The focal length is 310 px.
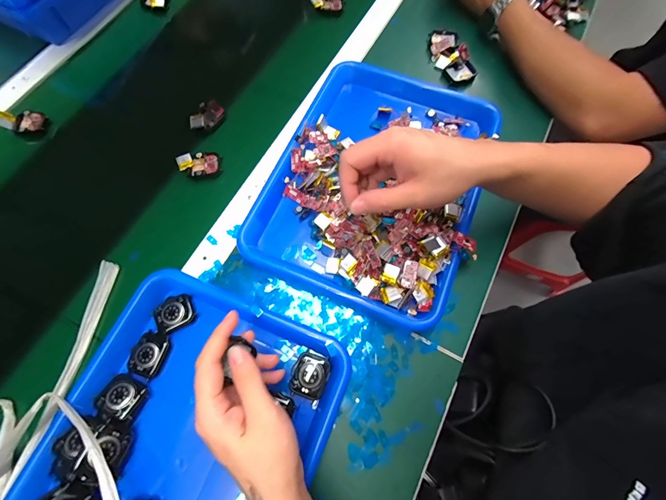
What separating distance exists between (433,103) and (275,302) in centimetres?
35.3

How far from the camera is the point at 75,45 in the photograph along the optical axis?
1.715ft

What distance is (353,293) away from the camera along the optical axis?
0.353 metres

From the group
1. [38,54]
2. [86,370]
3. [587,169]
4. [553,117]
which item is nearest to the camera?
[587,169]

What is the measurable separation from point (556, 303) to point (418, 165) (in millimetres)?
219

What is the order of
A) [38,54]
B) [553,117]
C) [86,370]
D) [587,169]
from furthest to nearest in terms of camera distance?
1. [38,54]
2. [553,117]
3. [86,370]
4. [587,169]

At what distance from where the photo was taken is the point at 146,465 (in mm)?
312

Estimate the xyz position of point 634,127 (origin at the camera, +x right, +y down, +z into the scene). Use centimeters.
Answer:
(38.3, -15.6, 39.9)

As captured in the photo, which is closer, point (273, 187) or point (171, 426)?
point (171, 426)

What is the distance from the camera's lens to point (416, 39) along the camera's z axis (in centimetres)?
53.3

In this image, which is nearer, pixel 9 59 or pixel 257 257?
pixel 257 257

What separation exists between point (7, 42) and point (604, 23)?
1250 mm

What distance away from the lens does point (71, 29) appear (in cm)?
50.3

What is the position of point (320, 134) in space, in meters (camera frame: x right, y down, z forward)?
(-0.017, -0.158, 0.433)

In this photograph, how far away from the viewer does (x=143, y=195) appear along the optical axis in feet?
2.599

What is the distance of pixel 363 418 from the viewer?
329 mm

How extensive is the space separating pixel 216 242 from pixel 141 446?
226 millimetres

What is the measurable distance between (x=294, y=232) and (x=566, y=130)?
41.1 centimetres

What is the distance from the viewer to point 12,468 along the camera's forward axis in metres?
0.311

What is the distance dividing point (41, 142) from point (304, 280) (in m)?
0.458

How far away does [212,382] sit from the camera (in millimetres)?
238

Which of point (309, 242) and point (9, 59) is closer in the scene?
point (309, 242)

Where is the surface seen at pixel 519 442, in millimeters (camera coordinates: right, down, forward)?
(192, 198, 324)
